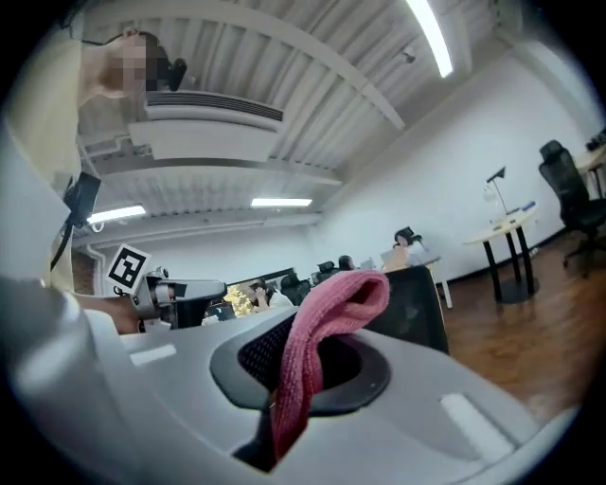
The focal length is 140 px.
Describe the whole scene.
This is a fisheye view of an office with white walls, a wooden floor and a ceiling with beams and strip lights. A pink cloth lies over a dark-rimmed opening in a pale grey surface in the foreground, and a person with a blurred face stands on the left. Several people are sitting in the background, and a small round table with a lamp stands near the right wall.
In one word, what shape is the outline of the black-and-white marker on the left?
Square
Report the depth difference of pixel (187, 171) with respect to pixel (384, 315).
about 3.4 ft
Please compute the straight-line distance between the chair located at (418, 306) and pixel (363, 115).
about 8.7 ft
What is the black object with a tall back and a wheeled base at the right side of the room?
An office chair
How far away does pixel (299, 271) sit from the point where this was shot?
about 12.7 ft
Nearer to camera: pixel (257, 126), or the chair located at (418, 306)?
the chair located at (418, 306)
